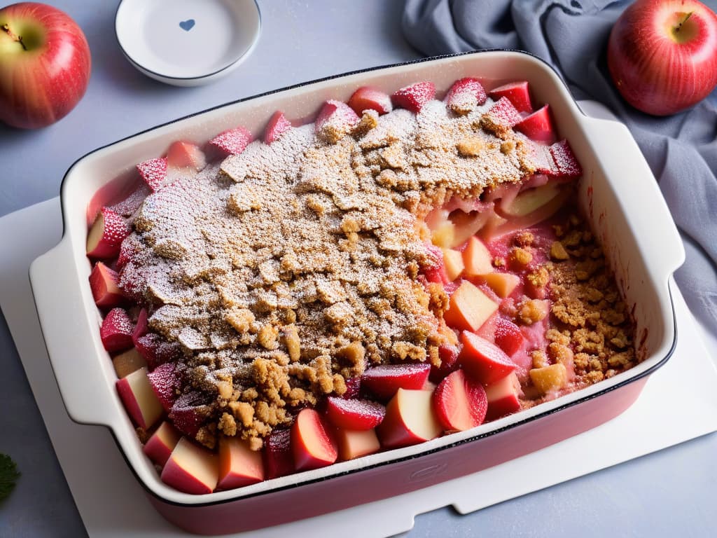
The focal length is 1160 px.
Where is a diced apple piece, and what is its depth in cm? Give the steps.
Position in the image: (409, 419)
Edges: (381, 445), (432, 398)
Span in pixels = √((432 − 381)² + (445 − 398)²) = 69 px
Actual span ≈ 3.8 cm
Distance from the camera = focal length × actual span ÷ span in pixels = 1160 × 3.8 ÷ 69 = 63.9 cm
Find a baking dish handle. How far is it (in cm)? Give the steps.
Position in the image: (71, 338)
Edges: (47, 252), (97, 423)
Span in pixels = √((97 − 47)² + (423 − 252)²) = 178 px
Actual span ≈ 9.9 cm
Distance from the camera = focal length × actual span ÷ span in pixels = 1160 × 9.9 ÷ 178 = 64.5 cm
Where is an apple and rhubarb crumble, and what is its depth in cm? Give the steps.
Position in the image: (354, 285)
Edges: (105, 340), (587, 229)
Span in pixels = √((587 − 105)² + (340 − 229)²) = 495 px
Actual span ≈ 29.0 cm
Distance from the camera = focal length × actual span ÷ span in pixels = 1160 × 29.0 ÷ 495 = 68.0 cm
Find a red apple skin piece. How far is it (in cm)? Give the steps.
Position in the image: (394, 379)
Edges: (361, 385), (430, 370)
Span in pixels = √((430 − 361)² + (385 − 370)²) = 71 px
Actual span ≈ 3.9 cm
Distance from the camera = focal length × actual span ÷ span in pixels = 1160 × 3.9 ÷ 71 = 63.7 cm
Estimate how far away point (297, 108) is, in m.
0.727
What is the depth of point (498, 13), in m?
0.826
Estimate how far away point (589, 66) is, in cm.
81.3
